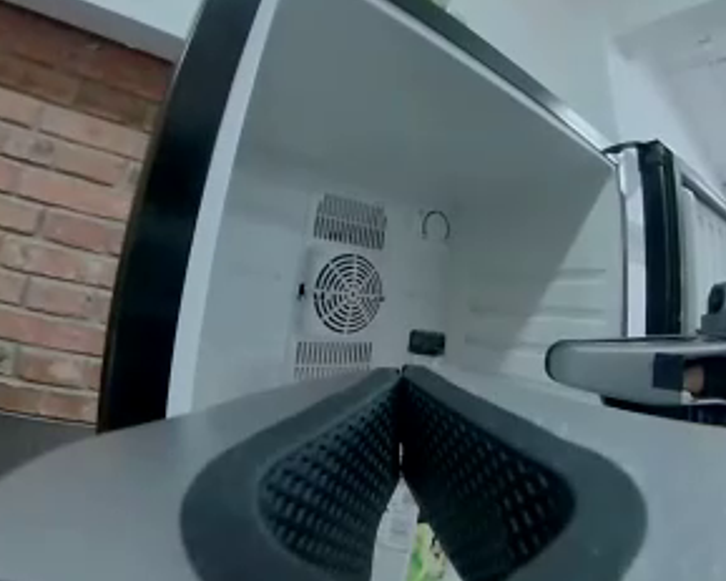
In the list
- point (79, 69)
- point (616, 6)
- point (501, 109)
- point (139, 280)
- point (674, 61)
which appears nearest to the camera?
point (139, 280)

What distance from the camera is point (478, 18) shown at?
3.071ft

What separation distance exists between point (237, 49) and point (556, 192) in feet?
1.22

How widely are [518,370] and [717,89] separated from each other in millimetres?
3456

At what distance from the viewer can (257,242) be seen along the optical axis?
35.6 cm

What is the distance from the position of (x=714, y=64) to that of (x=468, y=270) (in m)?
3.22

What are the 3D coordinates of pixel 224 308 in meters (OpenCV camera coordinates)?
(-0.124, 0.019, 0.346)

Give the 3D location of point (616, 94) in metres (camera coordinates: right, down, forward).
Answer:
(0.930, -0.666, 1.070)

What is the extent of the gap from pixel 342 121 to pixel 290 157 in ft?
0.31

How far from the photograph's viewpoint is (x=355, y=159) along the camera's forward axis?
35.4cm

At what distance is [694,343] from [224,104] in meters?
0.26

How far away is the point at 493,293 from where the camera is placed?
459 millimetres

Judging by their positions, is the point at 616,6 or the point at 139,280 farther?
the point at 616,6

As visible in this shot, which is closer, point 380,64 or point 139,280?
point 139,280

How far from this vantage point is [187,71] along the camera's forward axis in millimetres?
119

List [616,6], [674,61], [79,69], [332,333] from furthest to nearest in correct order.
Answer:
[674,61]
[616,6]
[79,69]
[332,333]

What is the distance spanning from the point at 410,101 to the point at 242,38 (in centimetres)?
15.0

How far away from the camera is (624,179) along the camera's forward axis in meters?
0.34

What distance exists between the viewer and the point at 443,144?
1.017ft

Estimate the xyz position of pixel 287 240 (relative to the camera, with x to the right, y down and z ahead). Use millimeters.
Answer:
(-74, -47, 373)

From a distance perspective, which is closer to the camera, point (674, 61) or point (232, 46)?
point (232, 46)

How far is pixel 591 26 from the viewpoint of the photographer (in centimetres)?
107.7

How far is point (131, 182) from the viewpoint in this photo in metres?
0.63
